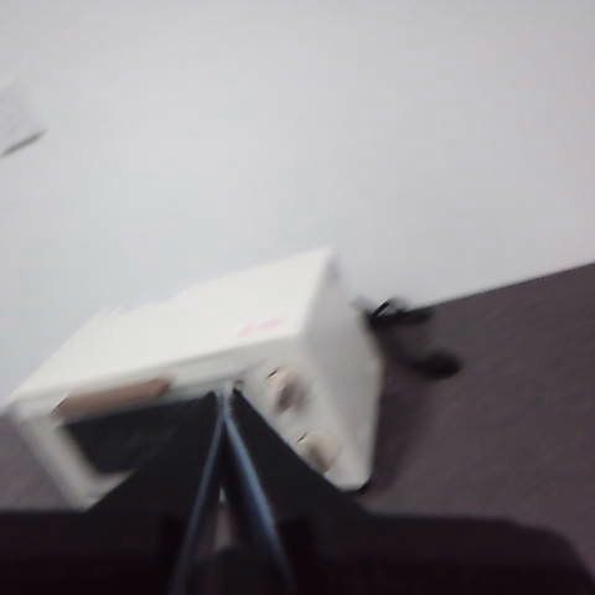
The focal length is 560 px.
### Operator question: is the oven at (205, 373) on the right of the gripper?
No.

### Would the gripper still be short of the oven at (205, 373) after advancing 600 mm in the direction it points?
No.

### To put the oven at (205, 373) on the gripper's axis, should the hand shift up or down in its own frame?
Down.

